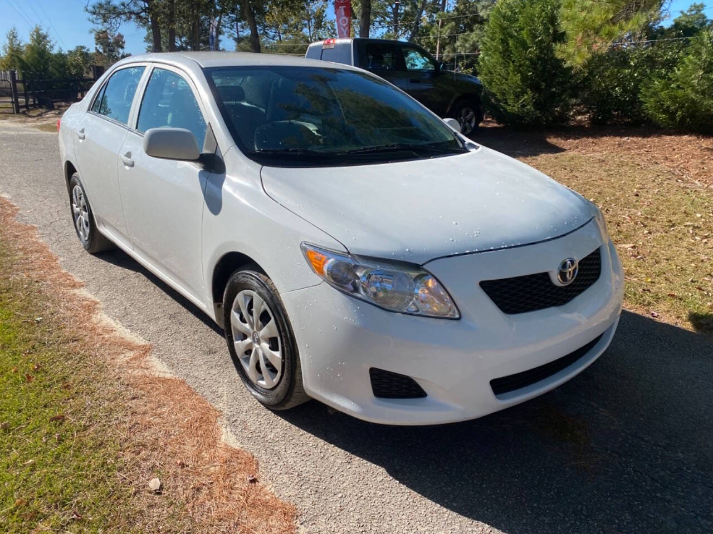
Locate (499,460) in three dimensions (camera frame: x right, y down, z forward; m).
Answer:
(0.67, 0.90, 2.75)

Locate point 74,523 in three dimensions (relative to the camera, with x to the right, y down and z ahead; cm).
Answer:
(-110, 100, 230)

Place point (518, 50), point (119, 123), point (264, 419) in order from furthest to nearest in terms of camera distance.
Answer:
1. point (518, 50)
2. point (119, 123)
3. point (264, 419)

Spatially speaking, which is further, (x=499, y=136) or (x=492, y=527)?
(x=499, y=136)

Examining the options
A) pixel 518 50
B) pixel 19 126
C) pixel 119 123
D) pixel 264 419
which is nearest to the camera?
pixel 264 419

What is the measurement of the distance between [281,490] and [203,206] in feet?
5.04

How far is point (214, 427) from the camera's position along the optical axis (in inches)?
116

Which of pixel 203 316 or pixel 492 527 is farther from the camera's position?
pixel 203 316

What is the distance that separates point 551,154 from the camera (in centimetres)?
1028

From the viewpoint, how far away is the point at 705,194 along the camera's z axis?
748cm

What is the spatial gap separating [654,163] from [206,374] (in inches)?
324

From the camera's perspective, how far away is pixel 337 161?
3230mm

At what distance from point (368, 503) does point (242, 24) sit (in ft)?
98.7

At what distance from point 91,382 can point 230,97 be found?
1798 mm

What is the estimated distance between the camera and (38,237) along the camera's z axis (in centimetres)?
572

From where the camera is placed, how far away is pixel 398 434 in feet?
9.68

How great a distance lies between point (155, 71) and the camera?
4078 mm

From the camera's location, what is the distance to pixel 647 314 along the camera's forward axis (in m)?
4.38

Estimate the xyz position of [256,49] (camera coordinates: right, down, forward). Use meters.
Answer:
(-3.69, -8.02, 21.78)

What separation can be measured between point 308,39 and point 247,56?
2001 inches

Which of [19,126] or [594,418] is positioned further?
[19,126]

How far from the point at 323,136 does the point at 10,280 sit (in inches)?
112

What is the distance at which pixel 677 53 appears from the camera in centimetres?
1095
